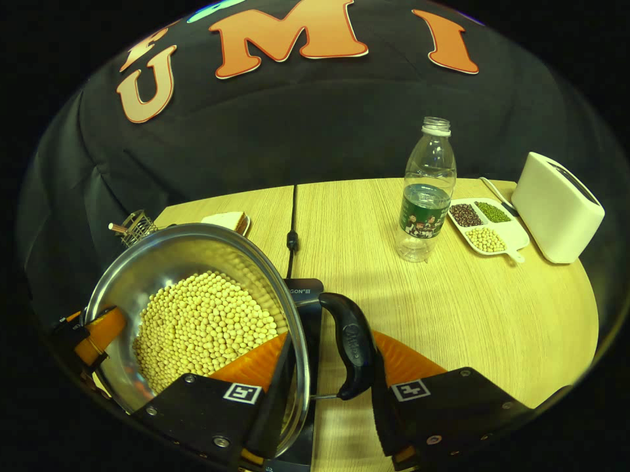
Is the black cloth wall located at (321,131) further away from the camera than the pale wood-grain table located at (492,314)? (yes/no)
yes
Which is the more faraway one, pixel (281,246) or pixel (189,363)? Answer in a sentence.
Checking pixel (281,246) against pixel (189,363), the farther from the camera turns out to be pixel (281,246).
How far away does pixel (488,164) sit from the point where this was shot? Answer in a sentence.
From the viewpoint of this photo, pixel (488,164) is 45.2 cm away.
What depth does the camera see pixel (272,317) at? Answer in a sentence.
Along the camera's viewing axis, pixel (272,317) is 17.0 cm out.
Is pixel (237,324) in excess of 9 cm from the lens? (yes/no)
yes
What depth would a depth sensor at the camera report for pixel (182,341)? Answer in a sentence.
The range from the camera to pixel (182,341) is 15.7 cm.
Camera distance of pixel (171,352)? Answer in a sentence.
From the lens, pixel (171,352) is about 14.7 cm away.
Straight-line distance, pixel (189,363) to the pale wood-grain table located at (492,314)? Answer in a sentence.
Measured in 3D, the distance from pixel (189,363) to the pale wood-grain table located at (492,314) is 37.0 cm.
